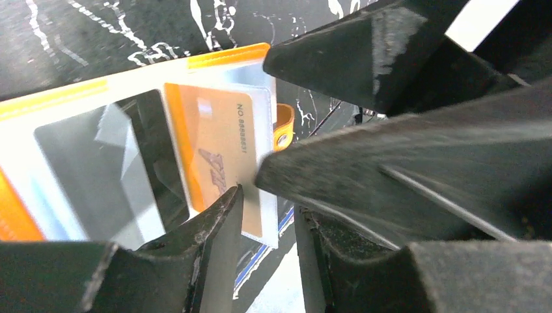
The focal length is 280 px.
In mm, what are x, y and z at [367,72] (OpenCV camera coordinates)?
(50, -45, 146)

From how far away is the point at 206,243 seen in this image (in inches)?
3.04

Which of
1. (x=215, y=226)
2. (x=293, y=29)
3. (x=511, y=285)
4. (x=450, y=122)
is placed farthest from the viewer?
(x=293, y=29)

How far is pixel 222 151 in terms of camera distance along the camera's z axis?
0.138 m

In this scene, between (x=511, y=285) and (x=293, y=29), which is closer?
(x=511, y=285)

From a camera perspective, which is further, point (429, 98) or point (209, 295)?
point (429, 98)

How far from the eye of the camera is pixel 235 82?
0.170 metres

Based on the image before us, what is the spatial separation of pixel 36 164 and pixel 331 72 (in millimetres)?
135

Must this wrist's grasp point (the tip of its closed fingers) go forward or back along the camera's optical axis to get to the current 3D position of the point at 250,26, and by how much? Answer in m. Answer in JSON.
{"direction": "forward", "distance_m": 0.034}

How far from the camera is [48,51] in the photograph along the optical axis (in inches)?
4.16

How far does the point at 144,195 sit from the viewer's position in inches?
5.76

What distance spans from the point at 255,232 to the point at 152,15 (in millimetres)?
119

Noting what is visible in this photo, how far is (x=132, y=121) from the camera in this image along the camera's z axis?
12.8cm

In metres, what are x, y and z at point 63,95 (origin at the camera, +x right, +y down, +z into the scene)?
(-0.079, -0.024, 0.106)

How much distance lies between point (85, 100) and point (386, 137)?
112 mm

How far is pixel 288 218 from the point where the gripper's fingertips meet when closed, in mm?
173

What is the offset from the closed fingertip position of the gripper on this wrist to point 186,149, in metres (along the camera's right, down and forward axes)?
(-0.044, -0.023, 0.003)

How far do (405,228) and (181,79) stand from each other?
11.9 centimetres

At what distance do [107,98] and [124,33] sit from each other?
0.032 metres

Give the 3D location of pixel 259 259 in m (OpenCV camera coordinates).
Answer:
(-0.012, 0.104, 0.291)

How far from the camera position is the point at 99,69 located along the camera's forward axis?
121mm

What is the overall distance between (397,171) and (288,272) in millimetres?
322

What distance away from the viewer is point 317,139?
0.078m

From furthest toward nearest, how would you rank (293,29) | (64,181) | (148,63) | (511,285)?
(293,29), (148,63), (64,181), (511,285)

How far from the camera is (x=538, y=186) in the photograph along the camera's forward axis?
0.076m

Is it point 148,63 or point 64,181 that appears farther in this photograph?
point 148,63

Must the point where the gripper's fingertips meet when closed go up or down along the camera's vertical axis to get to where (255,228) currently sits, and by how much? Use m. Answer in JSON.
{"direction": "down", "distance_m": 0.019}
